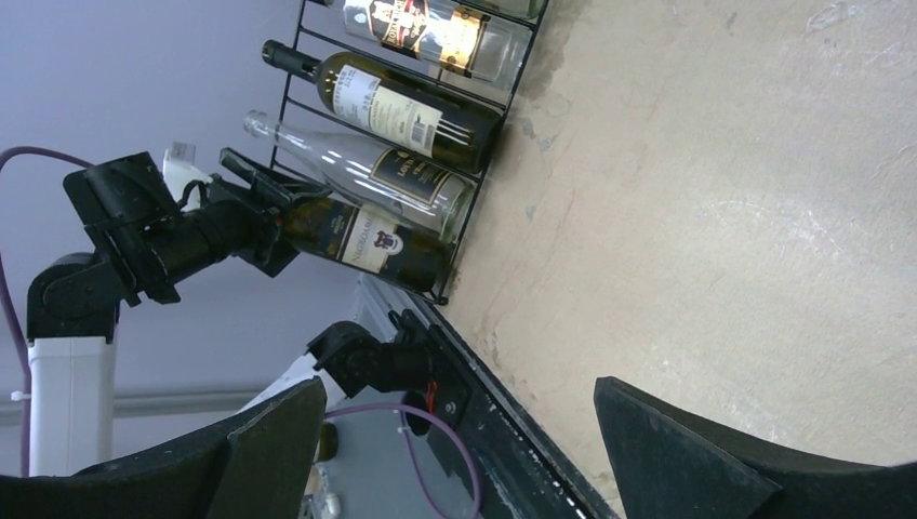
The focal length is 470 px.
The gap between the jaw tips and the wine bottle seen at (342, 233) is about 433 mm.
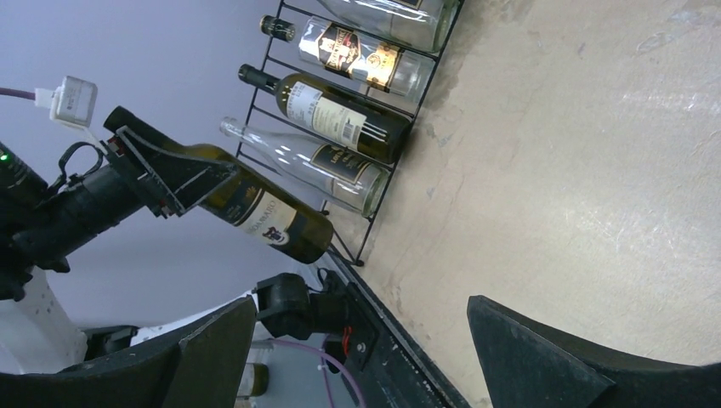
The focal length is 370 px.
The gap between the jaw tips and the wine bottle seen at (248, 201) is about 334 mm.
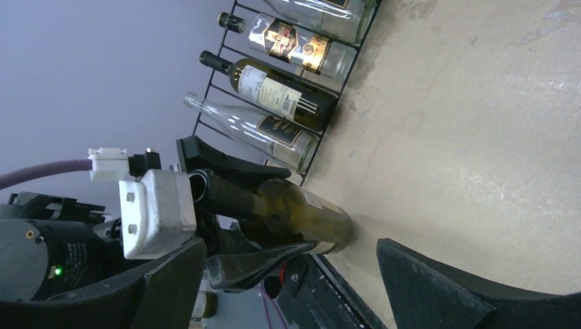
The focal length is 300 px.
The gap between the jaw tips and the wine bottle seen at (277, 90) is about 432 mm.
